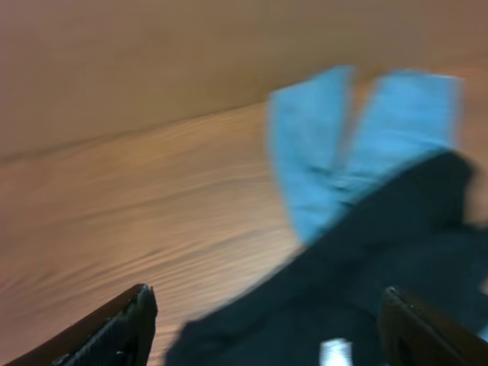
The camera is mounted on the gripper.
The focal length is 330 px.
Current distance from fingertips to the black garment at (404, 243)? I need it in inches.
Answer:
16.8
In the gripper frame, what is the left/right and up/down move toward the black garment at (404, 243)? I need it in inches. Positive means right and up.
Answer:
(7.6, -8.0)
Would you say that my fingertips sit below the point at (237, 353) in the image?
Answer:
no
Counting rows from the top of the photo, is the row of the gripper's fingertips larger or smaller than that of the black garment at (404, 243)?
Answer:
larger
